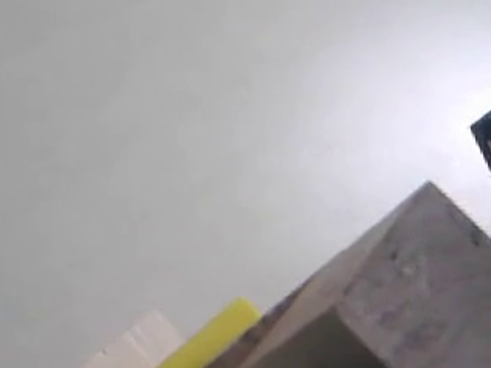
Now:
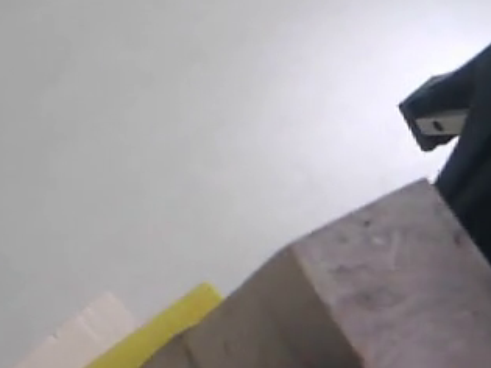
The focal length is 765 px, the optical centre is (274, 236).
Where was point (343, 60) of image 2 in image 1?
[392, 85]
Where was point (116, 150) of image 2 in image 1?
[165, 171]
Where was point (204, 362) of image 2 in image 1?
out of view
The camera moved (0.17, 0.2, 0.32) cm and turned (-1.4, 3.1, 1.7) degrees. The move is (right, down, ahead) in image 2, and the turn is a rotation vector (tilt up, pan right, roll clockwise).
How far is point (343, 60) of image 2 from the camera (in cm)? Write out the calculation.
Match in image 1: (392, 85)
Lens distortion: small
With the camera's turn undone = (392, 85) rotated by (1.4, -3.1, -1.7) degrees = (346, 64)
Disparity in y = 64 - 60 = 4 px, too small to triangulate
Depth by eye ≈ 52.8 cm
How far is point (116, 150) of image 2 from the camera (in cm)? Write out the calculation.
Match in image 1: (165, 171)
Lens distortion: small
With the camera's turn undone = (165, 171) rotated by (1.4, -3.1, -1.7) degrees = (120, 155)
Disparity in y = 155 - 150 = 5 px, too small to triangulate
Depth by eye ≈ 39.8 cm
